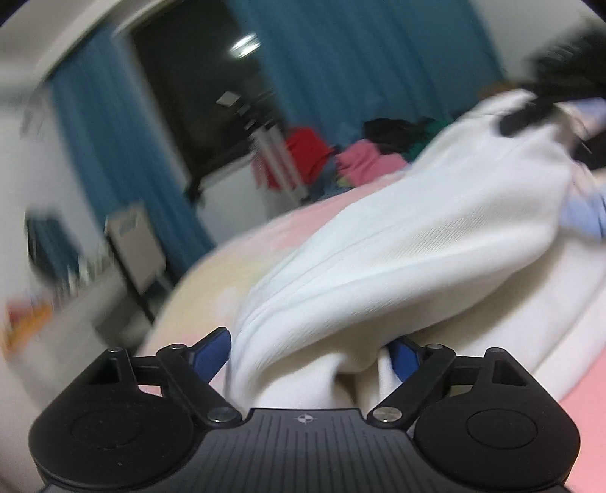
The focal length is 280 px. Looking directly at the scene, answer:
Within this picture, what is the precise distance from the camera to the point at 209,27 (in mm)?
1330

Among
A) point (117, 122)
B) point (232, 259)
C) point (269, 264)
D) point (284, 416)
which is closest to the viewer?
point (284, 416)

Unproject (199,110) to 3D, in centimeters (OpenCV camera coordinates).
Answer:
(-71.7, -102.4, 161.2)

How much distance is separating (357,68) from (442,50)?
0.609 meters

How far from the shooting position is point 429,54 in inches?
50.60

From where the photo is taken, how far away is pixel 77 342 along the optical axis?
2.829 feet

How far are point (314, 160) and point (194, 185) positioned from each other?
2.827 feet

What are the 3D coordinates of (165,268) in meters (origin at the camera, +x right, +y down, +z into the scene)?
(-0.755, 0.032, 1.394)

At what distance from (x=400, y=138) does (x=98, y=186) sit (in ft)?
6.525

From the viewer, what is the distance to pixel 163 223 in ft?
5.557

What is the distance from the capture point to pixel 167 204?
1647mm

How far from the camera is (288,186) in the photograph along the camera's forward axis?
1.182 meters

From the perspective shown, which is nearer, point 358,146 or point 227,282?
point 227,282

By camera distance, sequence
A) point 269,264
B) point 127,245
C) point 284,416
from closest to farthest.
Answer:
point 284,416 → point 269,264 → point 127,245

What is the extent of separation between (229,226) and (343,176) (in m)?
0.834

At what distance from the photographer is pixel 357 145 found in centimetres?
141.9

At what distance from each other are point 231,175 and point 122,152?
80.9cm

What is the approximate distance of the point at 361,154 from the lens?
136.6cm

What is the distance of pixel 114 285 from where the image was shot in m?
1.218

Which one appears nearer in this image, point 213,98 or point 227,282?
point 227,282

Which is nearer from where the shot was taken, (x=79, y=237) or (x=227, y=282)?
(x=227, y=282)

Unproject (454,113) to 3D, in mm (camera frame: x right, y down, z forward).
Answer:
(949, -948, 1441)

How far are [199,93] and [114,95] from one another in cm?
61.8
